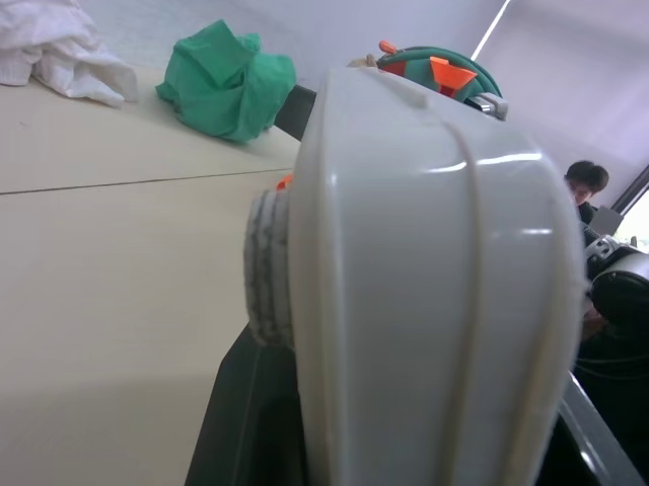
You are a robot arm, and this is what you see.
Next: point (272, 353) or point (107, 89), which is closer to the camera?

point (272, 353)

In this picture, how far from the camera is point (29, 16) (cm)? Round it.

40

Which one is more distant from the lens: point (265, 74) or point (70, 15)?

point (265, 74)

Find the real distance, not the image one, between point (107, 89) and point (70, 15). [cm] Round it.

9

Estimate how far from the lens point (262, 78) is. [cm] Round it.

54

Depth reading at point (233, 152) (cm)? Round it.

49

